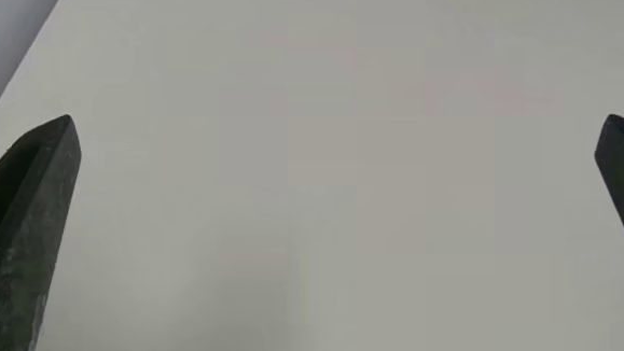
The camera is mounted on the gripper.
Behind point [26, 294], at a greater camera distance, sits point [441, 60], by 28cm.
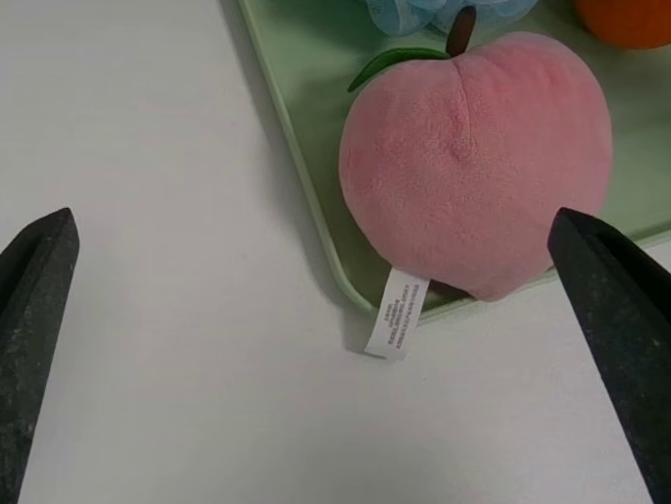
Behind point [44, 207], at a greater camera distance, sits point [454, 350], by 4cm.
